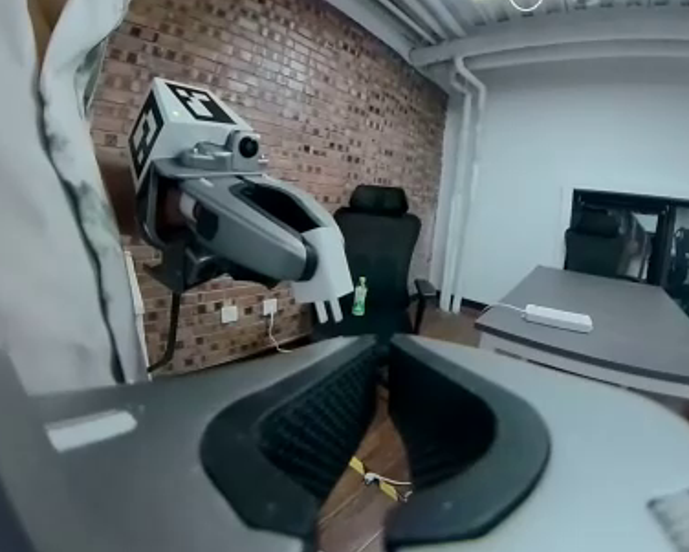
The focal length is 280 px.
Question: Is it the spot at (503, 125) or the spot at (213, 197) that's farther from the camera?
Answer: The spot at (503, 125).

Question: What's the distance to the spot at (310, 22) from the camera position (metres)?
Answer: Roughly 1.19 metres.

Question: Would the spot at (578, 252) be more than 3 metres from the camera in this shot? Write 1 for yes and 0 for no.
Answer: 0

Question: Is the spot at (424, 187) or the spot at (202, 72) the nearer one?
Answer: The spot at (202, 72).

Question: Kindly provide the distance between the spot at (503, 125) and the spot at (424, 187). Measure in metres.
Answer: Roughly 0.97 metres.

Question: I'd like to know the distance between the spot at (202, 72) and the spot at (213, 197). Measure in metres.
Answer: Roughly 1.31 metres.

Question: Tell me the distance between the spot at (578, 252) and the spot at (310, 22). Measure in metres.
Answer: Roughly 2.54 metres.

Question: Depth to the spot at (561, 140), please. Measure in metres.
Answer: Roughly 1.70 metres.

